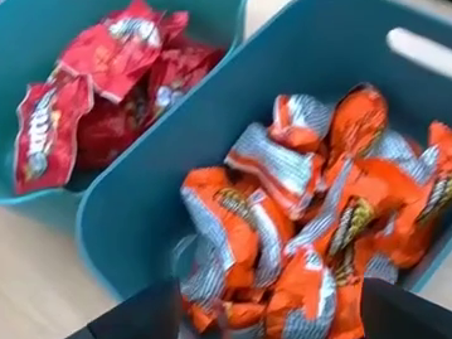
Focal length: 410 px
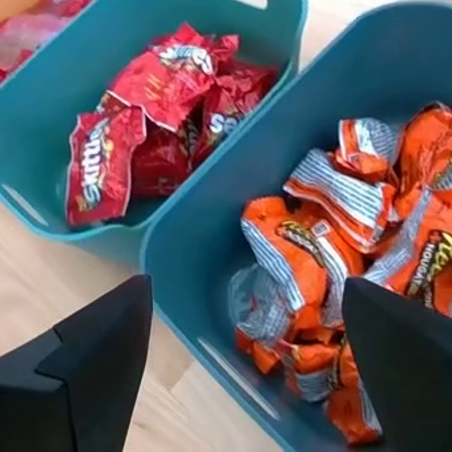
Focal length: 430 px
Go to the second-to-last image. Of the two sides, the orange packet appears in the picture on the right.
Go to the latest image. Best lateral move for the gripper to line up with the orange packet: right.
